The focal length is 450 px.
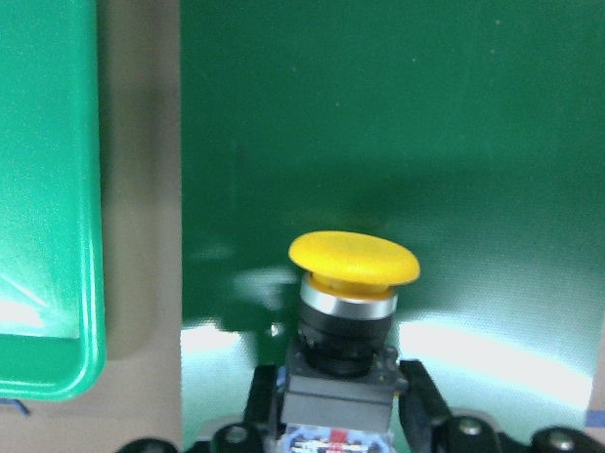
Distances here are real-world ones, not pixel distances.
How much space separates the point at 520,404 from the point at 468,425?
72mm

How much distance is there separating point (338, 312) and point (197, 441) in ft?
0.16

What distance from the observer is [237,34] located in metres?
0.15

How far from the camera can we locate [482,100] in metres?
0.15

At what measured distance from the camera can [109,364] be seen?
9.67 inches

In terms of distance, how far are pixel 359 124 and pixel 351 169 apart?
0.049 feet

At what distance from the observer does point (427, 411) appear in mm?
121

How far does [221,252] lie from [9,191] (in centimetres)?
13.8

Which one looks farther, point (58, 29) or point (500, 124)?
point (58, 29)

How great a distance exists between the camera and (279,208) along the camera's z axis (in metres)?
0.16

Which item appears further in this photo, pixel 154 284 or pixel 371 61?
pixel 154 284

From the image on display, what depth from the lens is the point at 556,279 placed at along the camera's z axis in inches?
6.23

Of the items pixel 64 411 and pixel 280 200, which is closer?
pixel 280 200

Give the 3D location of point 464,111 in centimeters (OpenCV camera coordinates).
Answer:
(5.3, -3.8, 14.9)

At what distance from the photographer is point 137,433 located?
0.833 feet

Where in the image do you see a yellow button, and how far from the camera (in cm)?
(353, 259), 13.4 cm

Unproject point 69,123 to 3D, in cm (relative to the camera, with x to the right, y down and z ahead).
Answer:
(-11.2, -5.0, 22.0)

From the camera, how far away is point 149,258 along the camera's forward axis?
23.4cm
